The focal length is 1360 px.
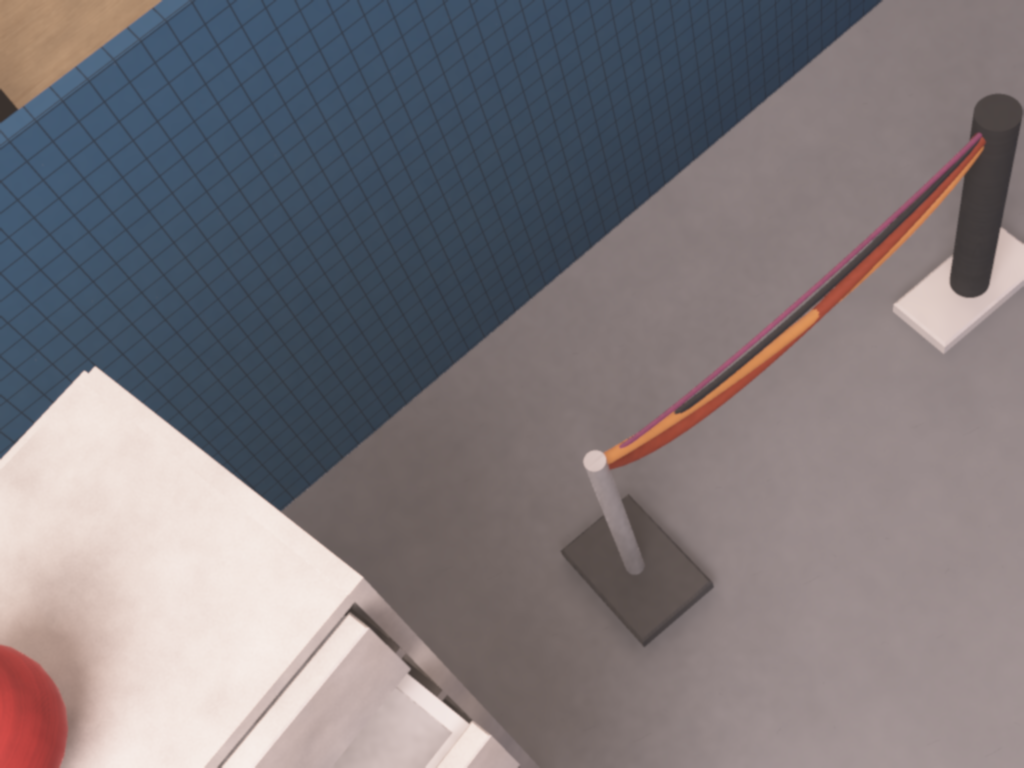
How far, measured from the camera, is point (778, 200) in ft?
3.691

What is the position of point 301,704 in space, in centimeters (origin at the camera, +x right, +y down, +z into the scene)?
(-9.0, 13.7, 58.2)

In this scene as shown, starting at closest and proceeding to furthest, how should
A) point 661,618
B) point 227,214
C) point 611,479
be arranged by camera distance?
point 611,479 < point 661,618 < point 227,214

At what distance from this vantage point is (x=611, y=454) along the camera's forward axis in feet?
2.730

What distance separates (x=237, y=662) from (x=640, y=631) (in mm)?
442

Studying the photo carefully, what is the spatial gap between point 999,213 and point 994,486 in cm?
19.6

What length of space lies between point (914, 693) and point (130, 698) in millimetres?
559

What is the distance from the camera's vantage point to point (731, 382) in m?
0.870

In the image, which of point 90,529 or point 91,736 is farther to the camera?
point 90,529

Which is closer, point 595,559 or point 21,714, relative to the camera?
point 21,714

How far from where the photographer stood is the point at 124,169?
107.7 cm

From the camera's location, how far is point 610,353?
109.3cm

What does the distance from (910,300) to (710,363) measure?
0.159 metres

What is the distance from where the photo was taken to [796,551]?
3.243ft

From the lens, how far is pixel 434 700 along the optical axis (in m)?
0.669

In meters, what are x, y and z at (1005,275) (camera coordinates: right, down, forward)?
(0.375, -0.082, 1.036)

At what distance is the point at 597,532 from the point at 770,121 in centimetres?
39.9

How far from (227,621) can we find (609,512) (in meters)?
0.344

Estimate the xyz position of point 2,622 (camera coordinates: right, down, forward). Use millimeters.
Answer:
(-230, 108, 617)

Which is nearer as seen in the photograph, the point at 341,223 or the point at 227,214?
the point at 227,214

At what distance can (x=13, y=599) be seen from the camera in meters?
0.621

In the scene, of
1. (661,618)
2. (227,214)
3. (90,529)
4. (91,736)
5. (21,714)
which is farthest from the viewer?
(227,214)

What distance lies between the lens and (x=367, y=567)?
3.454 feet
